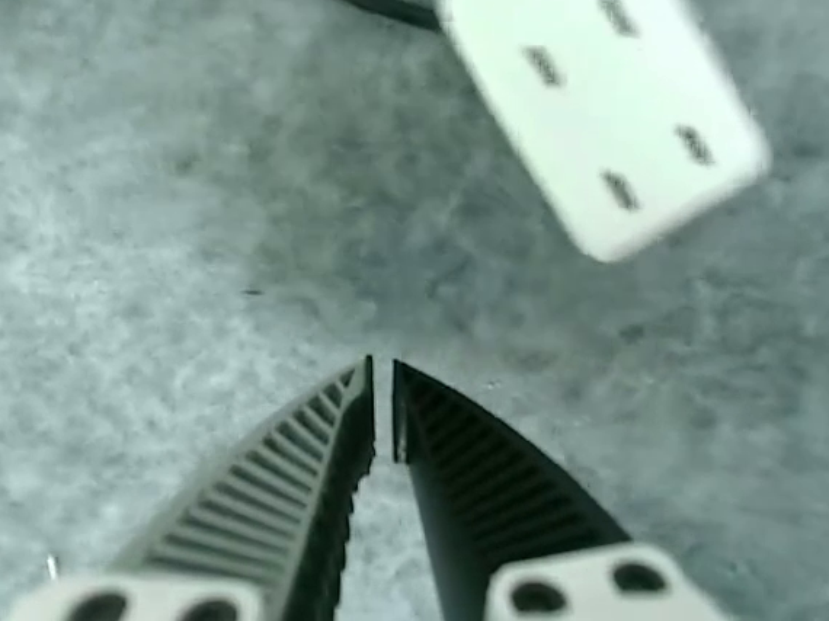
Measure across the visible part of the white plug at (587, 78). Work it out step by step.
True span ≈ 3.0 cm
Edges: (504, 127), (694, 15)
Apparent span = √((694 − 504)² + (127 − 15)²) = 221 px
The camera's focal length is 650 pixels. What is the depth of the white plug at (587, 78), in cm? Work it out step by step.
Distance from the camera = focal length × true span ÷ apparent span = 650 × 3.0 ÷ 221 = 8.8 cm
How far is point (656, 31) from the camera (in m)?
0.092
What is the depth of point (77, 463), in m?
0.143
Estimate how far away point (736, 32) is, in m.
0.111
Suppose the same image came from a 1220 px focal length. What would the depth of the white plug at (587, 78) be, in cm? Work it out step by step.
Distance from the camera = focal length × true span ÷ apparent span = 1220 × 3.0 ÷ 221 = 16.6 cm
